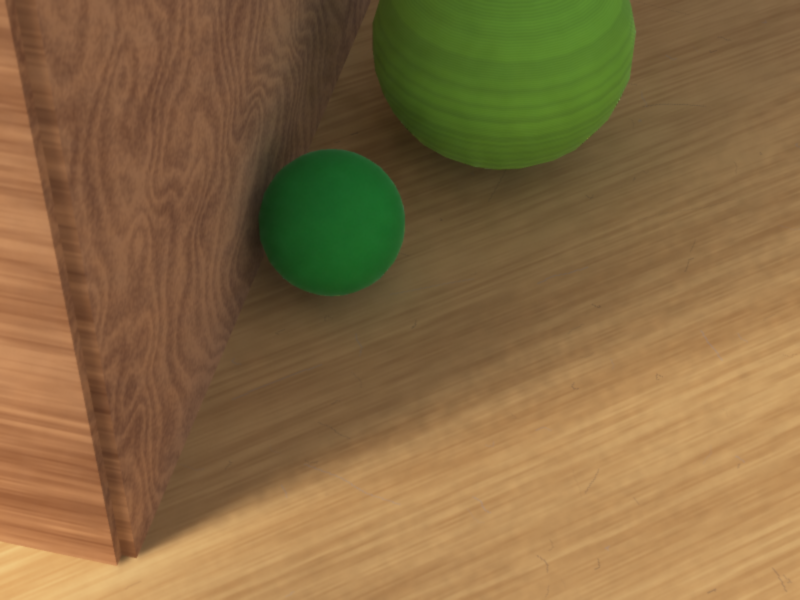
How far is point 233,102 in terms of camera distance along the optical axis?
0.456 metres

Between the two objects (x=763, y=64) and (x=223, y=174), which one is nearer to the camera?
(x=223, y=174)

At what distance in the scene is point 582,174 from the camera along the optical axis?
21.44 inches

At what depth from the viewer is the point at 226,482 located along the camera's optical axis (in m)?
0.459

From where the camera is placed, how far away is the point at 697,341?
495mm

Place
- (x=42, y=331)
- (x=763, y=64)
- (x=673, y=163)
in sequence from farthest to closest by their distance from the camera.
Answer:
(x=763, y=64), (x=673, y=163), (x=42, y=331)

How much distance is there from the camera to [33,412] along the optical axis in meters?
0.400

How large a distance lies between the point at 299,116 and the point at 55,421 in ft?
0.539

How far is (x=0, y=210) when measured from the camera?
13.85 inches

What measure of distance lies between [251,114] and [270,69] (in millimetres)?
19

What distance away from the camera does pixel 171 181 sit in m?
0.414

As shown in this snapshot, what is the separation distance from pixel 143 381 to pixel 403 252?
0.404ft

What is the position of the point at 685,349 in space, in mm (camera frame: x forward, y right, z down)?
(493, 83, 14)

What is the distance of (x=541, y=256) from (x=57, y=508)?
17.1 cm

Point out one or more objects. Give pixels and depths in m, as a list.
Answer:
- ball (331, 222): 0.476 m

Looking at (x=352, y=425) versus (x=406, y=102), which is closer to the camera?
(x=352, y=425)

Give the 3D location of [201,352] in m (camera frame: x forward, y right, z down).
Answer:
(0.468, -0.054, 0.014)

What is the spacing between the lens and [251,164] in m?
0.485
